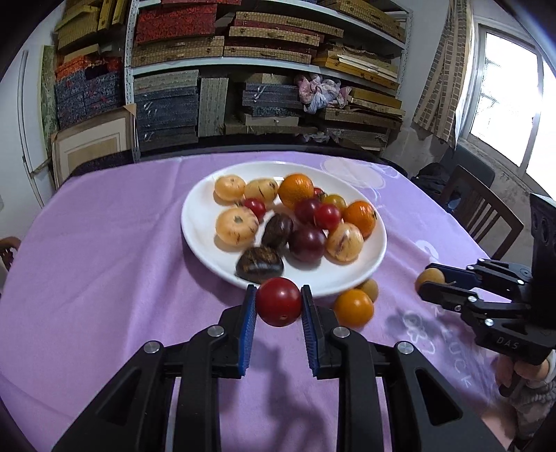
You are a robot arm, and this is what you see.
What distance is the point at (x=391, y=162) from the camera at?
About 1.535 meters
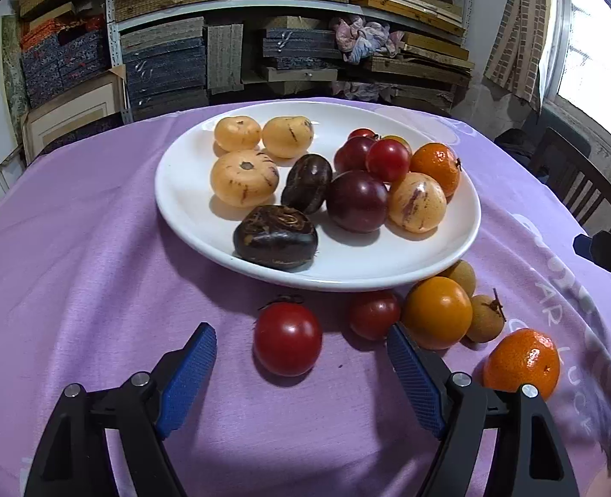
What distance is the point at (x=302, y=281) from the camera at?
About 0.112 meters
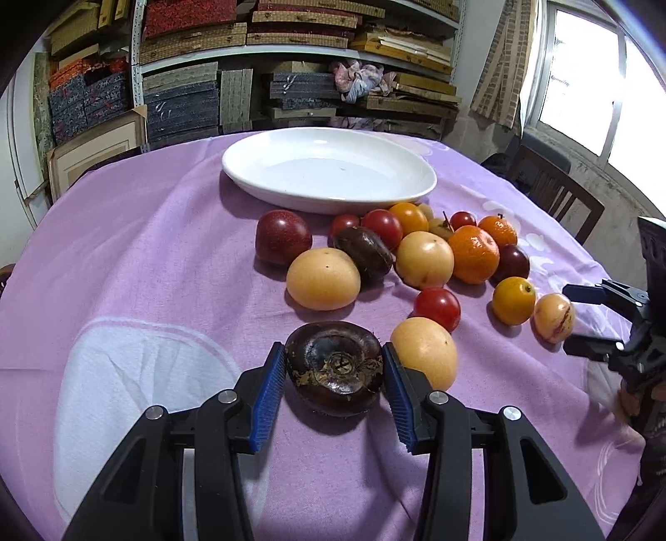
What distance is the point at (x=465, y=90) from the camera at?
About 1.179 meters
